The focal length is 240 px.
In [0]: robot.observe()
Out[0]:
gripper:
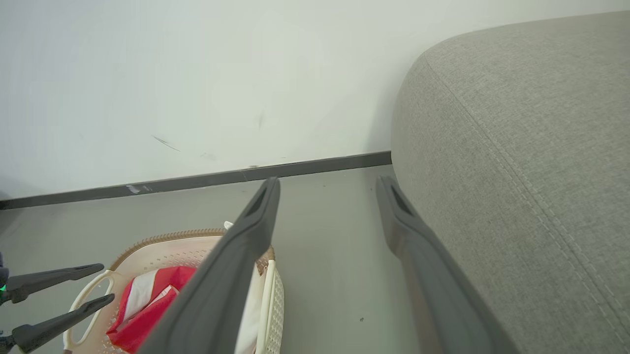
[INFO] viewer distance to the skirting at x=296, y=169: 26 inches
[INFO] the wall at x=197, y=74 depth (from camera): 19 inches
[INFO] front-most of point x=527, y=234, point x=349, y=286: point x=527, y=234
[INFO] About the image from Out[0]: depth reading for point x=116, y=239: 25 inches
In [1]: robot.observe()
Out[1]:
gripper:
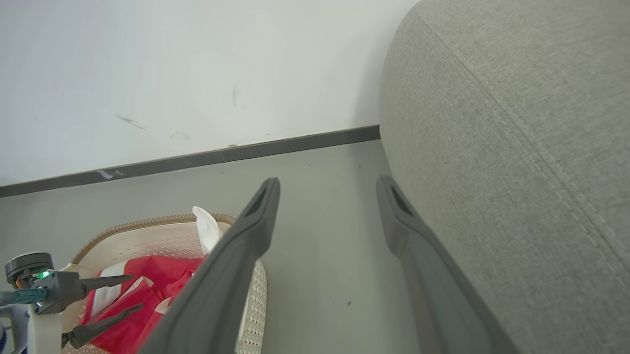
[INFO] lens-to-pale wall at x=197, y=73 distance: 18 inches
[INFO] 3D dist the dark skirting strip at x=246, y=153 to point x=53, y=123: 17 inches
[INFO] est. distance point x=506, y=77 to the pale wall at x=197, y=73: 19 inches
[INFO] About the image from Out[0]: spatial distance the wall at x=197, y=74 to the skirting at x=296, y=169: 13 inches
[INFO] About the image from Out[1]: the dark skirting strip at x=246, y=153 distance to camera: 25 inches
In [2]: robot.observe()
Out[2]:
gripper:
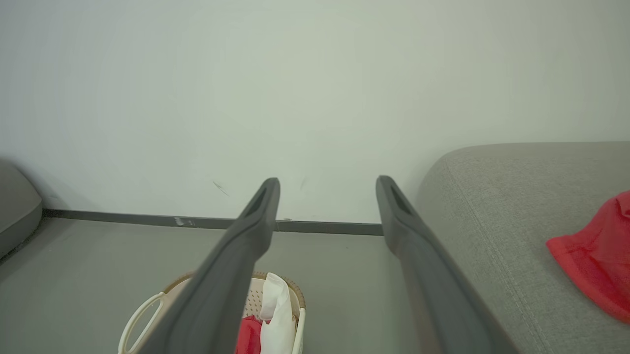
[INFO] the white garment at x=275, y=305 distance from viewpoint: 18 inches
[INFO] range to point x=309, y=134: 23 inches
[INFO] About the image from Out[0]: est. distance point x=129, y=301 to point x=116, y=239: 14 inches
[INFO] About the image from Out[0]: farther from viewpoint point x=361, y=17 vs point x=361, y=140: point x=361, y=140
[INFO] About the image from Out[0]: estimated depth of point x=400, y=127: 16 inches
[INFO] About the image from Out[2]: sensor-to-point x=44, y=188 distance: 35 inches
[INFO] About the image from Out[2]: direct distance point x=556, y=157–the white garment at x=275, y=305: 21 inches
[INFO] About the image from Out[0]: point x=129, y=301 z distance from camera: 15 inches
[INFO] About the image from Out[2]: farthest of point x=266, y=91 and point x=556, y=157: point x=266, y=91
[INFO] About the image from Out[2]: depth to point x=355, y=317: 21 inches
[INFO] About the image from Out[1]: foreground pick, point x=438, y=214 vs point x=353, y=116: point x=438, y=214
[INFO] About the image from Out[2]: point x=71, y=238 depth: 33 inches
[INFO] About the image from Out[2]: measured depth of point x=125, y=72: 22 inches
